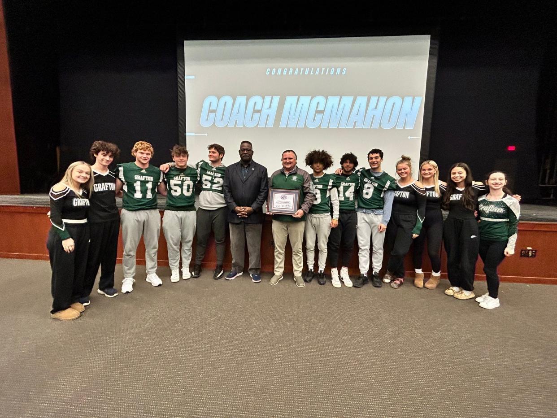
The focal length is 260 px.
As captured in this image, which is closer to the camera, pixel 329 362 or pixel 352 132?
pixel 329 362

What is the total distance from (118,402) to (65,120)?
528 cm

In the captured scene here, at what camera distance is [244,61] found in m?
4.19

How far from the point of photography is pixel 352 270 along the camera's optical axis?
332cm

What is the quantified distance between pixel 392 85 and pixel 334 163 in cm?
145

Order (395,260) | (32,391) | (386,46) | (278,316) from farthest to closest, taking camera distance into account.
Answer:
(386,46), (395,260), (278,316), (32,391)

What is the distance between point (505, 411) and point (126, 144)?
570cm

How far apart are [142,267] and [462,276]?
376cm

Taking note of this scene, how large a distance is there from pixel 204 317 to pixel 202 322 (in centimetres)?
8

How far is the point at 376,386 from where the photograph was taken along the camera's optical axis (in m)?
1.54

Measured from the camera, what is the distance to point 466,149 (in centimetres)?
422

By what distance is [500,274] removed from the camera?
3.19m

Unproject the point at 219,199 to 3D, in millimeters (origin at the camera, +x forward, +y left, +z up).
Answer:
(3020, 683, 107)

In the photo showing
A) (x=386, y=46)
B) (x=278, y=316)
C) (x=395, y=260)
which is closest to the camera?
(x=278, y=316)

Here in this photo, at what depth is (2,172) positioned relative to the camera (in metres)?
4.30

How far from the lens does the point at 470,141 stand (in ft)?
13.7

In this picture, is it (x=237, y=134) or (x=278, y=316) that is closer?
(x=278, y=316)

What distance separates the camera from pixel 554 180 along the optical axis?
4.12 m

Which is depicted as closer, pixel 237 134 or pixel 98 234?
pixel 98 234

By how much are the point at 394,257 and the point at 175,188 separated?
260 centimetres

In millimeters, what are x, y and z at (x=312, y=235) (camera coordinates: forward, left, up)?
(3004, -393, -305)

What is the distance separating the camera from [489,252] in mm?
2500

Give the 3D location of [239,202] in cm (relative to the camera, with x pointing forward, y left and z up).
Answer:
(294, 45, 8)
